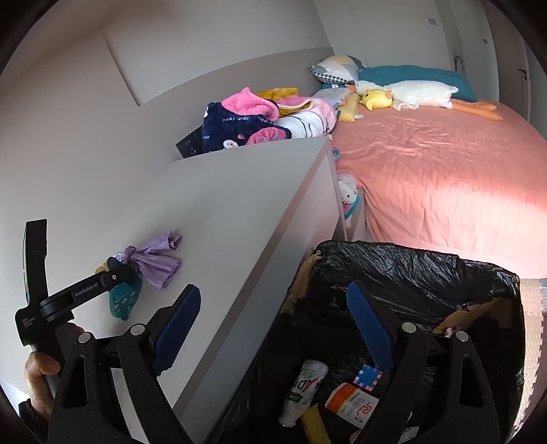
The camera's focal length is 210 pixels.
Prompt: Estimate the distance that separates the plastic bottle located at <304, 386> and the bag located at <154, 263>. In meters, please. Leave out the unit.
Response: 0.310

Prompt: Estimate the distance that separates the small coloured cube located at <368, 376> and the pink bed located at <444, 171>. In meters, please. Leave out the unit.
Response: 0.702

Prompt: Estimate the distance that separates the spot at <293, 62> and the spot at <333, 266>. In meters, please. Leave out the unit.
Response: 1.471

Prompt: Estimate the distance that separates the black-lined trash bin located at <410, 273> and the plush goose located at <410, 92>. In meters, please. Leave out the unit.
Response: 1.360

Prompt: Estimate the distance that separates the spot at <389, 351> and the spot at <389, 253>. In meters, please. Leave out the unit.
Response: 0.216

